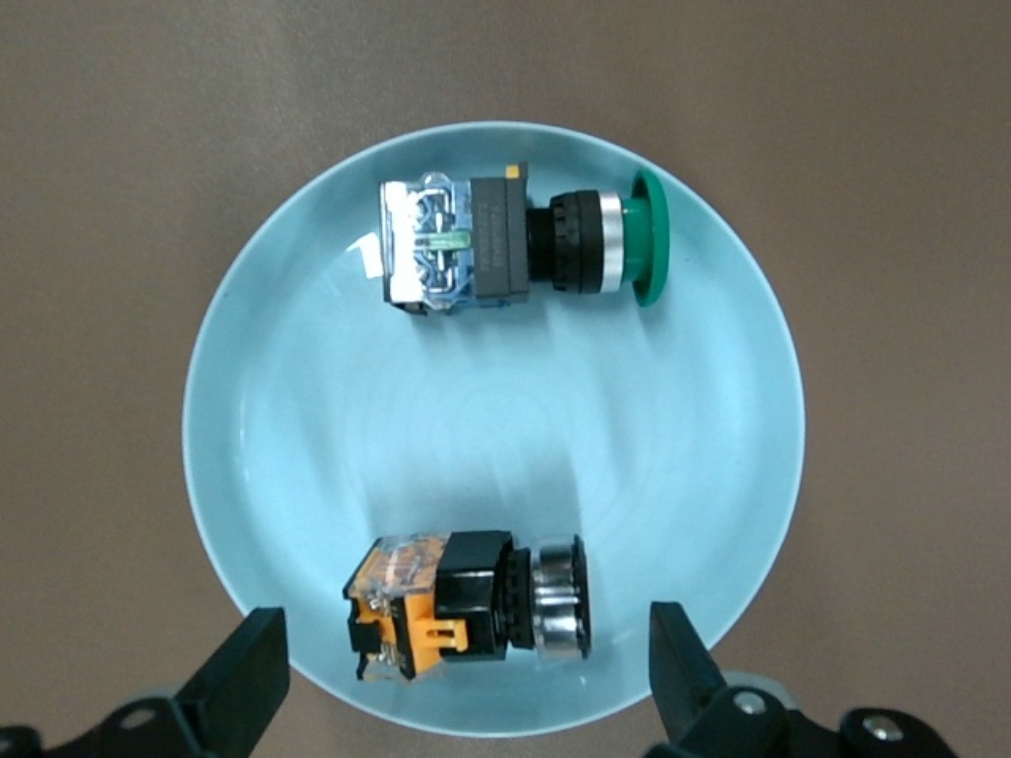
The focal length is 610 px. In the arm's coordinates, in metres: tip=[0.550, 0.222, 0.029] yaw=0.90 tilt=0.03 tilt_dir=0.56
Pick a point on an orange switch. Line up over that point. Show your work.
Orange switch: at (466, 607)
Spot straight below the gripper: (472, 614)
Error right in the image ≈ -0.001 m
Error up in the image ≈ 0.002 m
Image right, in the arm's axes = (cos(yaw), sin(yaw)) = (cos(0.90), sin(0.90)) = (0.622, 0.783)
Image up, in the arm's axes = (-sin(yaw), cos(yaw)) = (-0.783, 0.622)
Move = error right × image right + error up × image up = -0.001 × (0.622, 0.783) + 0.002 × (-0.783, 0.622) = (-0.002, 0.000) m
Target = tip + move = (0.550, 0.222) + (-0.002, 0.000) = (0.548, 0.222) m
Distance to move = √((-0.002)² + 0.000²) = 0.002 m
Lined up to begin with (within 0.02 m)? 0.002 < 0.02, so yes
